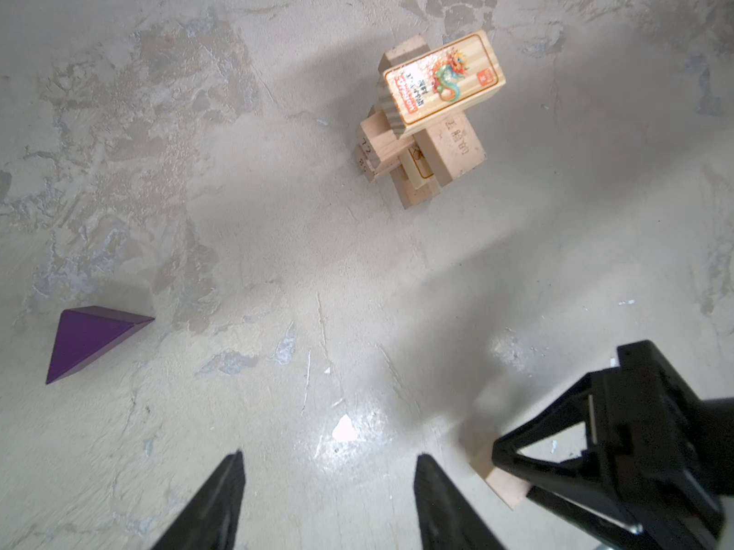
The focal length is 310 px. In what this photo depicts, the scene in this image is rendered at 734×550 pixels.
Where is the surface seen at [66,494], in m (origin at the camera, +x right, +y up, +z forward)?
(-0.196, -0.135, 0.182)

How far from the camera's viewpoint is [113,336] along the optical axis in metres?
0.17

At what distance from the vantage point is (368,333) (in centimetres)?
23.3

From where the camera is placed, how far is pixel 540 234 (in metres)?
0.27

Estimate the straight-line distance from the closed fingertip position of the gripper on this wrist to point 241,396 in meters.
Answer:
0.14

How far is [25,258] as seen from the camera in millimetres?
179

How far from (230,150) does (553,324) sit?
0.926ft

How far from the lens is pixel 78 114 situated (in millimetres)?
188

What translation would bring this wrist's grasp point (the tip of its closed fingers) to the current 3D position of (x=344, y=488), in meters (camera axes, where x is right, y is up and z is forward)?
(-0.005, -0.096, 0.131)

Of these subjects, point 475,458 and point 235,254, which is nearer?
point 235,254

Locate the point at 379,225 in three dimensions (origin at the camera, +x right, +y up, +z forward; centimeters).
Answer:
(0.7, 3.6, 23.7)

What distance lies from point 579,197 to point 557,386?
0.15 m

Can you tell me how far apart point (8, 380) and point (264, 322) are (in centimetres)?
16.7

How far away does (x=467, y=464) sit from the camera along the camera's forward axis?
0.817 feet

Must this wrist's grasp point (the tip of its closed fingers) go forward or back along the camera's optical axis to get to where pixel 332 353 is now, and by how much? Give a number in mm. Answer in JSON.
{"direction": "forward", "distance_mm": 131}

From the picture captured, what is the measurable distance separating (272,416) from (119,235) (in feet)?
0.52

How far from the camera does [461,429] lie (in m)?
0.25

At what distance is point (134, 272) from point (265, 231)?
9.3cm

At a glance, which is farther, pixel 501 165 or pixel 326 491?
pixel 501 165

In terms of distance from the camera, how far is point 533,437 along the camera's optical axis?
210 millimetres

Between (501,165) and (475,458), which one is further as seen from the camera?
(501,165)

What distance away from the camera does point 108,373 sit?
190 mm

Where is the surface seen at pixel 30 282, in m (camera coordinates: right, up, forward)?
(-0.224, -0.005, 0.179)

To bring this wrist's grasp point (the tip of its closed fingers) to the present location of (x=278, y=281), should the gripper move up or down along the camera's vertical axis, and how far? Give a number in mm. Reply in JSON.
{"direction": "up", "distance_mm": 44}

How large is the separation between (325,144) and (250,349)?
0.498 feet
